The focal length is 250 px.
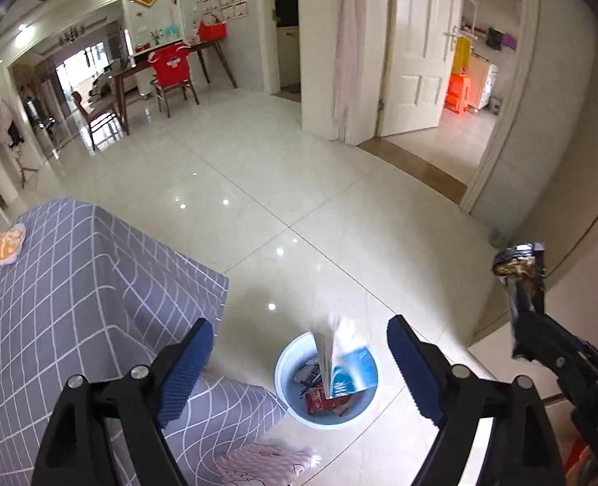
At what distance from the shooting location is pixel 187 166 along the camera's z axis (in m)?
1.511

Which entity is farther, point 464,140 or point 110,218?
point 464,140

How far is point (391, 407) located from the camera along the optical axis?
2.113ft

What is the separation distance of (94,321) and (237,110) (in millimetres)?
2419

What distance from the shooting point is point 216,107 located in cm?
220.9

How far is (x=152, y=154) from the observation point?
1.694 meters

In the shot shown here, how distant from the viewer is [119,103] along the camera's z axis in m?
1.873

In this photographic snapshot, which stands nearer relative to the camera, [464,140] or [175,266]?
[175,266]

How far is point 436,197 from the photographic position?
1258mm

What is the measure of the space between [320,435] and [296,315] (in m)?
0.431

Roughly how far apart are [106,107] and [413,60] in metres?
2.920

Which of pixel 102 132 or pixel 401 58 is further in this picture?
pixel 102 132

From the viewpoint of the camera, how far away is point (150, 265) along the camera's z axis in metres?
0.285

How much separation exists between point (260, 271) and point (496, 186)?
1.221 metres

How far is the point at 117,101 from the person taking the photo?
1890mm

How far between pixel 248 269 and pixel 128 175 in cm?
136.5

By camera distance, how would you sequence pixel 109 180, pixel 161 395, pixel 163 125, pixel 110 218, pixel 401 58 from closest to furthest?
pixel 161 395 → pixel 110 218 → pixel 401 58 → pixel 109 180 → pixel 163 125

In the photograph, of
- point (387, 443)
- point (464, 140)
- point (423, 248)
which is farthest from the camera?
point (464, 140)

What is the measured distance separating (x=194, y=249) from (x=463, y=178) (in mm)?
1674

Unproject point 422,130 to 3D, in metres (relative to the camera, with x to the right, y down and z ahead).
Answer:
(1.052, -0.975, 1.823)

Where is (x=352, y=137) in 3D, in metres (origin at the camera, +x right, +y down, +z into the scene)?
(0.356, -0.706, 1.551)

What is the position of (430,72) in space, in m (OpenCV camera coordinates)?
(1.001, -1.322, 1.406)

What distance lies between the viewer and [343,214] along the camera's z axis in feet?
3.855
